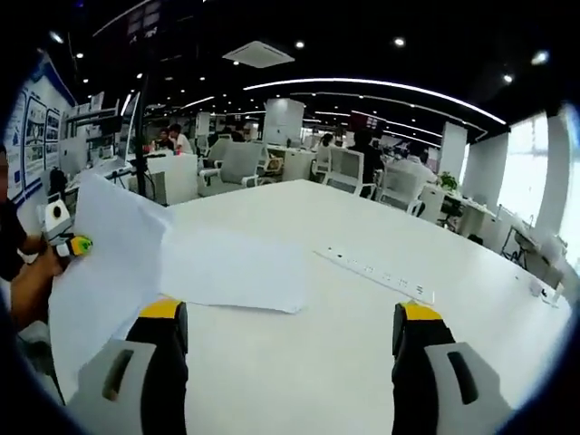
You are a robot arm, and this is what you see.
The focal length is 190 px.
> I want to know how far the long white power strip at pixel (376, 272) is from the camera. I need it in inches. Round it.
14 in
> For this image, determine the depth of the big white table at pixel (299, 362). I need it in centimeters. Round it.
18 cm
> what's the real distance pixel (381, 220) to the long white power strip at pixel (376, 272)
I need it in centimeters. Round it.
35 cm
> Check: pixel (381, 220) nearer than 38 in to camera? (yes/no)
yes
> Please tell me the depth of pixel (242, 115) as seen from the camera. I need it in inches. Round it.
178 in
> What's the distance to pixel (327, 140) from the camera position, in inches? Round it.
151 in
